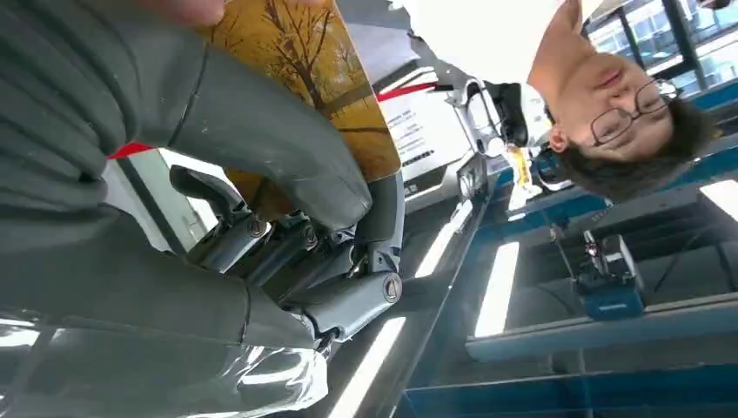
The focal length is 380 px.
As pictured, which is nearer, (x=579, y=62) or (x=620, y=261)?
(x=579, y=62)

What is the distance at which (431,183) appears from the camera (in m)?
5.865

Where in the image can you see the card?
(305,97)

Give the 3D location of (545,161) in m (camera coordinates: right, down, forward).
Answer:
(0.906, -0.259, 1.938)

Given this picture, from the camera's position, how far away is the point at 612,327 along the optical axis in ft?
6.739

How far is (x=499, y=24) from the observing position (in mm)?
603

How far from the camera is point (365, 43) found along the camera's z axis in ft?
13.045

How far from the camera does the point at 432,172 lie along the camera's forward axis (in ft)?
19.112

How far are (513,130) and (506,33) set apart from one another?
4.126ft

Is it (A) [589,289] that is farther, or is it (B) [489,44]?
(A) [589,289]

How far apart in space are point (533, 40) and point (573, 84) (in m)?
0.101

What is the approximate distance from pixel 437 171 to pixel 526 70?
519.4 centimetres

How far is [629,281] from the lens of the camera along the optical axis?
1.880m

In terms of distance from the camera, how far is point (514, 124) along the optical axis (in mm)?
1772

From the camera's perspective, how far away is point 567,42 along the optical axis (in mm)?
643

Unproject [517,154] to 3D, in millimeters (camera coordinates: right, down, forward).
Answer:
(727, -282, 1851)

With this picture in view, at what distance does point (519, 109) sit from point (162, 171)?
2743 mm
